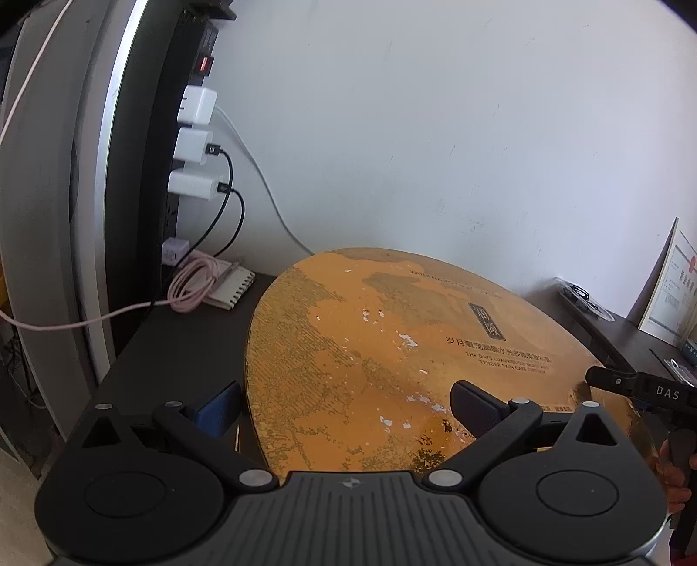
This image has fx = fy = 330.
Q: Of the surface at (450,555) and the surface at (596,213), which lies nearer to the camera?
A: surface at (450,555)
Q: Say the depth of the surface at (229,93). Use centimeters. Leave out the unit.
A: 38.1
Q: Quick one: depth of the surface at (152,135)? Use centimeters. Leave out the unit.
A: 30.6
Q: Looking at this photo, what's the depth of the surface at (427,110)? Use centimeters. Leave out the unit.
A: 42.1
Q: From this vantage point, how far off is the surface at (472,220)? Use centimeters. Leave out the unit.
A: 51.6
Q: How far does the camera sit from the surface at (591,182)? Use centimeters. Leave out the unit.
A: 47.7
